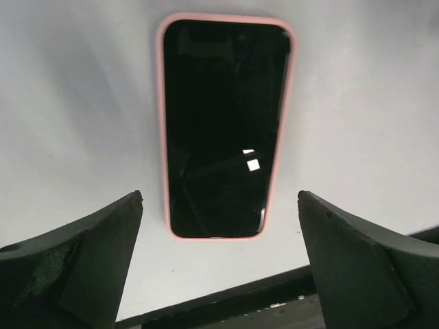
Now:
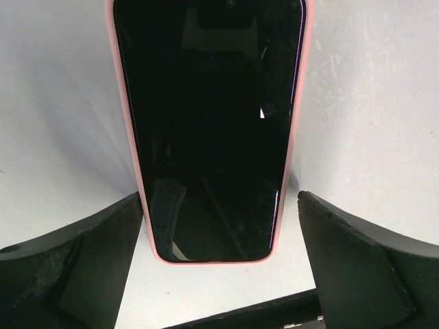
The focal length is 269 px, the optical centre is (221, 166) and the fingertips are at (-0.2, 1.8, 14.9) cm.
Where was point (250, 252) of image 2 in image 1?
[246, 229]
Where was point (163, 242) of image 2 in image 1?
[176, 215]
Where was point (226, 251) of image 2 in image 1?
[226, 228]
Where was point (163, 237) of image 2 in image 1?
[176, 211]
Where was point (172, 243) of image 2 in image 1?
[183, 217]
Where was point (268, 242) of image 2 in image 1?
[260, 221]
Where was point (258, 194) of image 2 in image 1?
[252, 178]
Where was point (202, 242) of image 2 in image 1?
[206, 218]
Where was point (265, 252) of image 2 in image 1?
[257, 228]
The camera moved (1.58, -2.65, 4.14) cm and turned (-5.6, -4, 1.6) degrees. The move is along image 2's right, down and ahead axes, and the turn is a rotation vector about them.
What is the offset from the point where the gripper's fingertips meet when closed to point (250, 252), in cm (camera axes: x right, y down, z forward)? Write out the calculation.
In image 1: (246, 229)
Lens distortion: small
With the camera's turn undone = (246, 229) rotated by (5.6, 4, -1.6) degrees = (266, 201)
Parallax in y = 201 − 252 = -51 px
Pixels from centre = 201 − 166 = 35 px
Depth = (focal length × move down − pixels from centre × move ahead) / parallax = (269 × (-2.65) − 35 × 4.14) / (-51) = (-712.85 − 144.9) / (-51) = -857.75 / (-51) = 16.8 cm
Right of the camera = (x − centre x) × depth / focal length = (250 − 221) × 16.8 / 269 = 1.8 cm
Down from the camera = (y − centre y) × depth / focal length = (252 − 166) × 16.8 / 269 = 5.4 cm
Offset = (right, down, depth) − fingertips = (1.8, 5.4, 16.8) − (-0.2, 1.8, 14.9) = (2.0, 3.6, 1.9) cm
Between the fingers? no
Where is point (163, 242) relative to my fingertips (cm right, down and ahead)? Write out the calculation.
In image 1: (176, 215)
Lens distortion: small
With the camera's turn undone = (176, 215) rotated by (5.6, 4, -1.6) degrees = (197, 189)
Parallax in y = 189 − 242 = -53 px
Pixels from centre = 189 − 166 = 23 px
Depth = (focal length × move down − pixels from centre × move ahead) / parallax = (269 × (-2.65) − 23 × 4.14) / (-53) = (-712.85 − 95.22) / (-53) = -808.07 / (-53) = 15.2 cm
Right of the camera = (x − centre x) × depth / focal length = (163 − 221) × 15.2 / 269 = -3.3 cm
Down from the camera = (y − centre y) × depth / focal length = (242 − 166) × 15.2 / 269 = 4.3 cm
Offset = (right, down, depth) − fingertips = (-3.3, 4.3, 15.2) − (-0.2, 1.8, 14.9) = (-3.1, 2.5, 0.3) cm
Between the fingers? maybe
